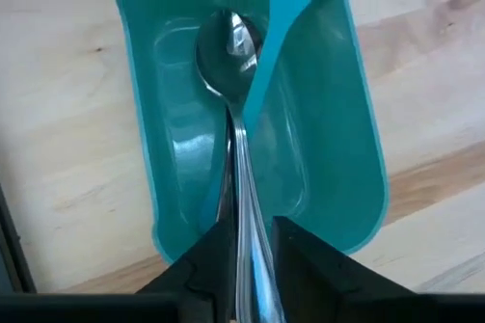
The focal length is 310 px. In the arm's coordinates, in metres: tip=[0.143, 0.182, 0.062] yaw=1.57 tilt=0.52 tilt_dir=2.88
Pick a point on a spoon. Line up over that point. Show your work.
Spoon: pixel (241, 174)
Where the gripper would land: (250, 230)
Offset right in the image ≈ -0.001 m
Offset up in the image ≈ 0.024 m
Image right, in the arm's axes = (cos(yaw), sin(yaw)) = (cos(1.57), sin(1.57)) = (0.001, 1.000)
Image up, in the arm's axes = (-sin(yaw), cos(yaw)) = (-1.000, 0.001)
Move = offset right · image right + offset up · image up = -0.001 · (0.001, 1.000) + 0.024 · (-1.000, 0.001) = (-0.024, -0.001) m
Goal = tip + move = (0.143, 0.182) + (-0.024, -0.001) = (0.119, 0.181) m
Length of the move = √((-0.024)² + (-0.001)²) = 0.024 m
Lined up already (within 0.02 m)? 0.024 ≥ 0.02, so no
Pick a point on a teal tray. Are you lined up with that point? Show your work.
Teal tray: pixel (357, 145)
Where the gripper would land: (250, 230)
Offset right in the image ≈ 0.056 m
Offset up in the image ≈ 0.039 m
Image right, in the arm's axes = (cos(yaw), sin(yaw)) = (cos(1.57), sin(1.57)) = (0.001, 1.000)
Image up, in the arm's axes = (-sin(yaw), cos(yaw)) = (-1.000, 0.001)
Move = offset right · image right + offset up · image up = 0.056 · (0.001, 1.000) + 0.039 · (-1.000, 0.001) = (-0.039, 0.056) m
Goal = tip + move = (0.143, 0.182) + (-0.039, 0.056) = (0.104, 0.238) m
Length of the move = √((-0.039)² + 0.056²) = 0.068 m
Lined up (within 0.02 m)? 0.068 ≥ 0.02, so no
